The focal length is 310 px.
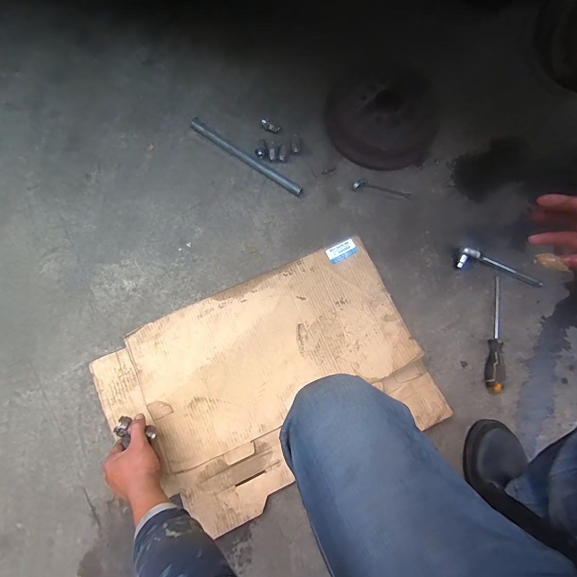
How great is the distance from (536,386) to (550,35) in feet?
2.043

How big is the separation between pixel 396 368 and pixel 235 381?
0.323 meters

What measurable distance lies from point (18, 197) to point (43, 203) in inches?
2.43

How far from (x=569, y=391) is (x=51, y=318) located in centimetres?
110.9

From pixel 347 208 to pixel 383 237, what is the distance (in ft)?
0.361

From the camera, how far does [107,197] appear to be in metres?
0.728

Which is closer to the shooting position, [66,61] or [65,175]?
[65,175]

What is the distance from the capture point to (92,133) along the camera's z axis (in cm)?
76.3

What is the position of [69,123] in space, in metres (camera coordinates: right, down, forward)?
(-0.539, -0.406, 0.770)

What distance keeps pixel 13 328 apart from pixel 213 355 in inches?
17.05

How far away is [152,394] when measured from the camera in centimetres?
62.1

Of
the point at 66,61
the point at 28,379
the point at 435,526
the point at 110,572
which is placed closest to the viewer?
the point at 435,526

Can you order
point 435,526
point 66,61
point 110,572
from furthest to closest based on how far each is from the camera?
point 66,61 → point 110,572 → point 435,526

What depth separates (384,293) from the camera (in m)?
0.669

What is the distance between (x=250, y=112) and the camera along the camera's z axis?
31.18 inches

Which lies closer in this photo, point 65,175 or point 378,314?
point 378,314

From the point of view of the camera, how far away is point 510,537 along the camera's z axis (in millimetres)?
309

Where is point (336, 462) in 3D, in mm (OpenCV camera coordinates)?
(46, 169, 304)

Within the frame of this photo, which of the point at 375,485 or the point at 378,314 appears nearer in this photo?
the point at 375,485

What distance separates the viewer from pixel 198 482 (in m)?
0.598

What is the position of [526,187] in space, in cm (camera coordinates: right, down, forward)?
(58.9, -25.0, 77.2)

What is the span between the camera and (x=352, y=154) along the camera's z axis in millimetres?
778

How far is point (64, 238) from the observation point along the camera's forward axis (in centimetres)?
70.6
